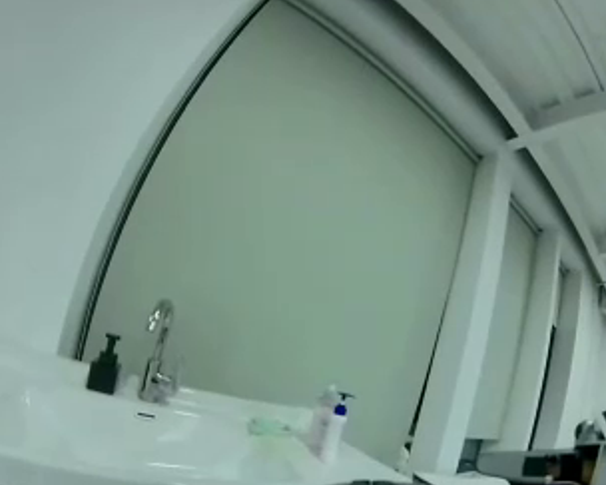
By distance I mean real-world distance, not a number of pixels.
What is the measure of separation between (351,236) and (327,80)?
0.765 meters

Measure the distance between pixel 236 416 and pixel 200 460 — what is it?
310 millimetres

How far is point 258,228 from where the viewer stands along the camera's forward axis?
1.183 meters

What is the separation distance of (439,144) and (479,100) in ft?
1.352

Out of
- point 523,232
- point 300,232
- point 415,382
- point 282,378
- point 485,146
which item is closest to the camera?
point 282,378

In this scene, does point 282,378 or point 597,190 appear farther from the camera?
point 597,190

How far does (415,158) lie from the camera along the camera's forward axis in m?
1.645

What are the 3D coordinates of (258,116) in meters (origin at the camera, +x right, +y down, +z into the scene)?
(-0.188, -0.509, 1.268)

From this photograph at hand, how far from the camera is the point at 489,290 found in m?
1.513

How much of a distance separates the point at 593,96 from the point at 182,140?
7.245ft

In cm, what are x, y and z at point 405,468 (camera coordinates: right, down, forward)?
(50.6, 117.3, 121.8)

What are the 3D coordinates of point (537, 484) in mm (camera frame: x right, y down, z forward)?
(196, 197, 149)

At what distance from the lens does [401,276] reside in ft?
4.792

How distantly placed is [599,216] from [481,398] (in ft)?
6.877

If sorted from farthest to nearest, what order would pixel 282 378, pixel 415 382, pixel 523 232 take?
pixel 523 232, pixel 415 382, pixel 282 378

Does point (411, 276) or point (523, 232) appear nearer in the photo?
point (411, 276)

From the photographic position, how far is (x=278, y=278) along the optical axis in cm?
117.9

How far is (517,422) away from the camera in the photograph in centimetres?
160.0

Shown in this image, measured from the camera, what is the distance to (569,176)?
191.5 cm

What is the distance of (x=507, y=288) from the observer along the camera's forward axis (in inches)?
75.52

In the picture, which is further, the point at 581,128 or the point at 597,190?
the point at 597,190

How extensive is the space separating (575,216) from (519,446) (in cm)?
199.5

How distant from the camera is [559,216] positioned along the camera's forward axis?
2.101 meters
